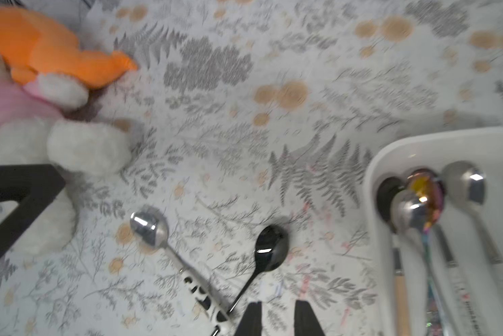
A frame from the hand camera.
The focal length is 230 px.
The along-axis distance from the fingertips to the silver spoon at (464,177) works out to 148 mm.
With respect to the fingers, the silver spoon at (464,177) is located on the right.
